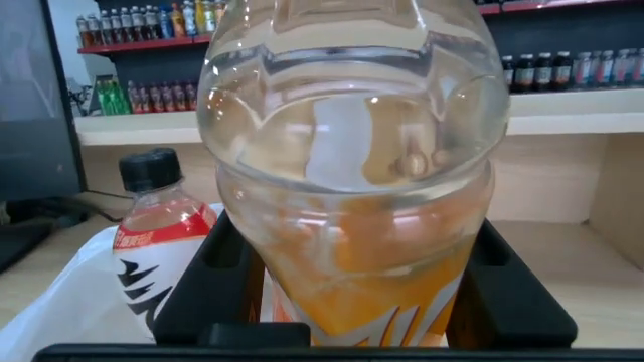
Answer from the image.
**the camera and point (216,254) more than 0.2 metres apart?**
No

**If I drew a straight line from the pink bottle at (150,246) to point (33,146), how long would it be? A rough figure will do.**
0.40 metres

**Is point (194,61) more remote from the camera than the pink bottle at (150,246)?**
Yes

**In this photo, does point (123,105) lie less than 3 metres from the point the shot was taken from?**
Yes

